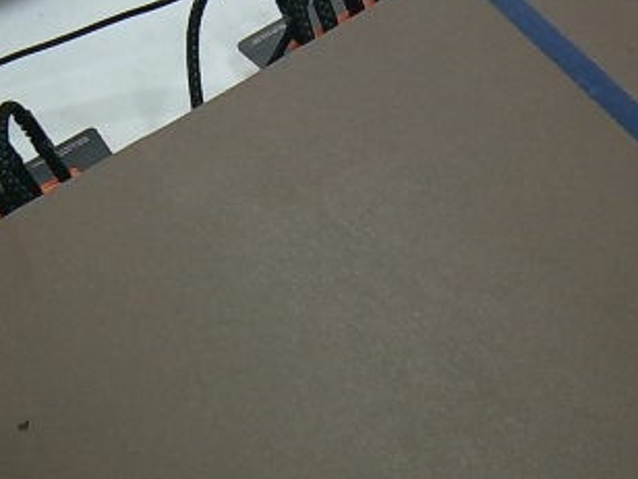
How far is the spot at [313, 108] away from the spot at [127, 419]?
A) 12.8 cm B) 2.7 cm C) 28.0 cm D) 5.9 cm
A) 12.8 cm
How far is the spot at [297, 137] from where the picture was taken?
A) 15.9 cm B) 33.6 cm
B) 33.6 cm
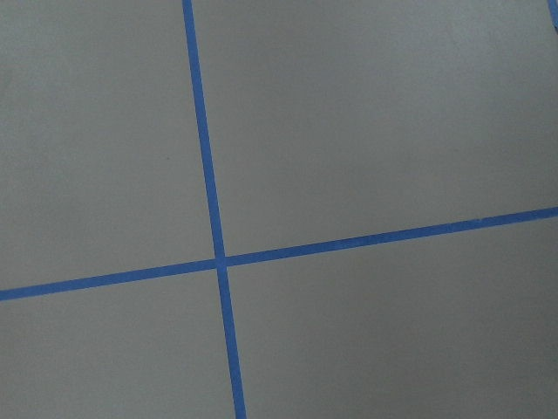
How far is the spot at [527, 207] away from the spot at [24, 191]?
A) 24.4 cm B) 74.7 cm C) 51.5 cm D) 35.4 cm
C) 51.5 cm
How far is the spot at [480, 71] from where the picture was taken?
A) 43.7 cm B) 14.2 cm C) 76.6 cm D) 24.9 cm
A) 43.7 cm
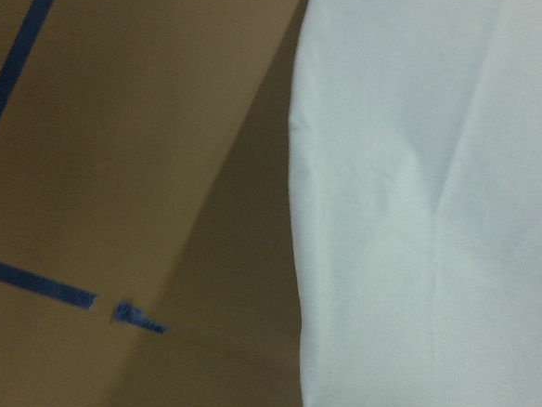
How far is the spot at [460, 179] away from the spot at [376, 25]?
A) 18.9 cm B) 12.2 cm
B) 12.2 cm
How far is the spot at [505, 68] from where the picture was taken?
A) 93.6 cm B) 31.5 cm C) 45.2 cm D) 65.1 cm
B) 31.5 cm
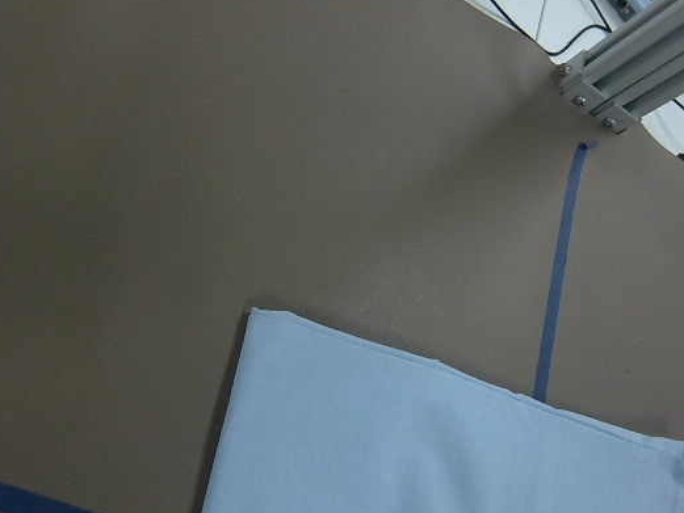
How far is the spot at [193, 183] away from the spot at [233, 179]?
A) 0.5 cm B) 2.1 cm C) 1.1 cm
B) 2.1 cm
How far is the spot at [462, 190] from where the picture was taken?
A) 22.7 cm B) 120.8 cm C) 39.6 cm D) 69.2 cm
C) 39.6 cm
